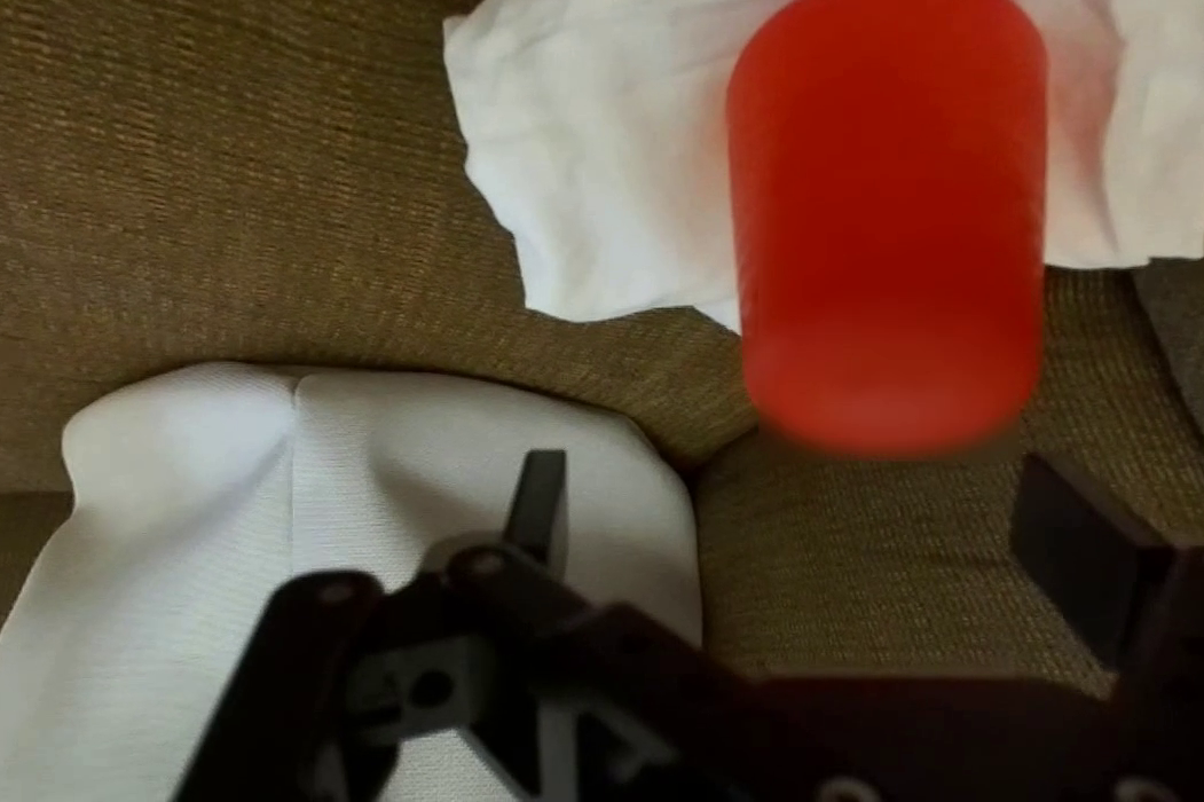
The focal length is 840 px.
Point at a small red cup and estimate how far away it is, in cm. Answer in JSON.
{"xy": [884, 112], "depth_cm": 16.4}
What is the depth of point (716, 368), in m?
0.391
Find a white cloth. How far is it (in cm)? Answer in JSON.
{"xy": [590, 59], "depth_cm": 20.4}
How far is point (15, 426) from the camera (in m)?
0.456
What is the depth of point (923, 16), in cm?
17.0
